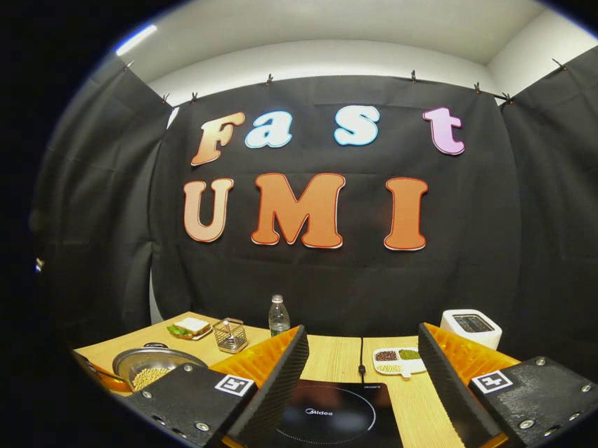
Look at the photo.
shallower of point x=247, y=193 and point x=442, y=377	Point x=442, y=377
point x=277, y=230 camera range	93.5 cm
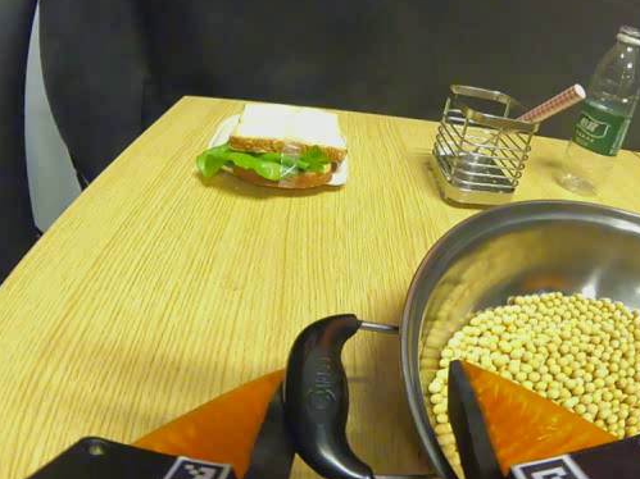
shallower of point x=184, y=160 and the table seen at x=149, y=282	The table seen at x=149, y=282
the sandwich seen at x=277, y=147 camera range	33.6 cm
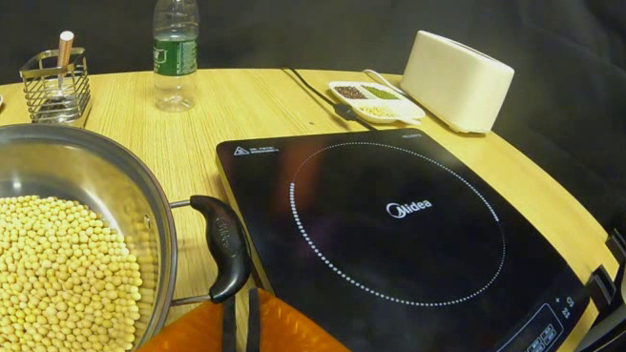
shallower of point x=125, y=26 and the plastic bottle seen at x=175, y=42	The plastic bottle seen at x=175, y=42
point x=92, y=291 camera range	15.0 cm
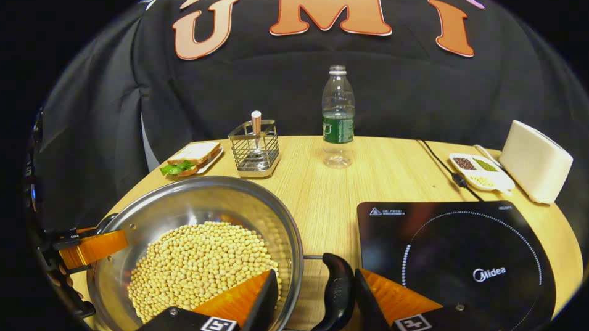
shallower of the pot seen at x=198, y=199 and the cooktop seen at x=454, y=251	The cooktop
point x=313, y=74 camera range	57.5 cm
